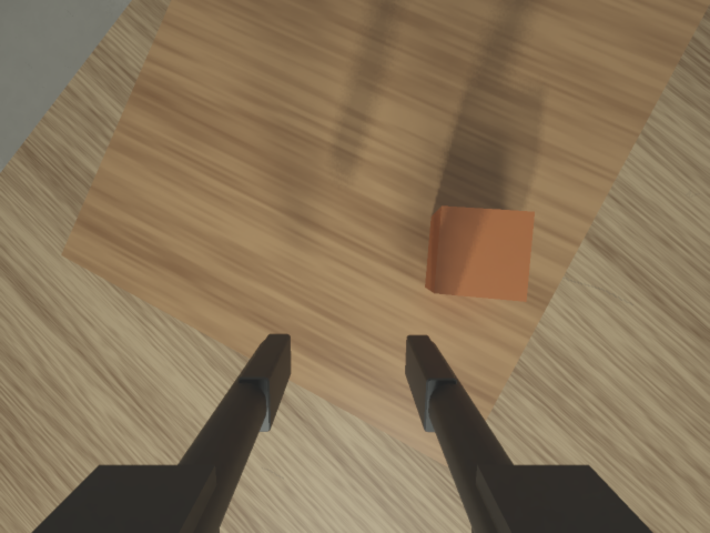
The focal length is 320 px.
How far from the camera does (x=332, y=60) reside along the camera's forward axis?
0.173 meters

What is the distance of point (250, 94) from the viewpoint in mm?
178

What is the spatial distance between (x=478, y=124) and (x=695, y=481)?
0.211 m

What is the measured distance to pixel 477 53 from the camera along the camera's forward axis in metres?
0.165

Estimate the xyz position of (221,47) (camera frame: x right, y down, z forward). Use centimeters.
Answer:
(-7.6, -12.5, 18.0)

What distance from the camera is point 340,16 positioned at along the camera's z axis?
0.566ft

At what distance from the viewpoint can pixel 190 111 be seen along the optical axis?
182mm

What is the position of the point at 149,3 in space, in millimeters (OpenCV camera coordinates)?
(-121, -154, 186)

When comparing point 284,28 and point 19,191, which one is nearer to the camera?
point 284,28

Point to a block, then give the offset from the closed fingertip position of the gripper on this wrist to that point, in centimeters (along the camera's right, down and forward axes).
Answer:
[479, 252], offset (5.6, -4.2, 0.4)

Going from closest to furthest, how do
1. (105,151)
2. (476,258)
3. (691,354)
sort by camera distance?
(476,258)
(691,354)
(105,151)

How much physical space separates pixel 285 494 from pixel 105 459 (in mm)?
114

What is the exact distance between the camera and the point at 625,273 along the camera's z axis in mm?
161

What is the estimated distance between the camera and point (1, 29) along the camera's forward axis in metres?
0.901

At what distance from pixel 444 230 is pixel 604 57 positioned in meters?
0.127

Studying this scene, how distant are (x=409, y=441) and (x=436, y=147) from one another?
0.159 metres

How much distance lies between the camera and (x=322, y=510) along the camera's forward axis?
179 millimetres

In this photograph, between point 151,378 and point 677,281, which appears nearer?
point 677,281
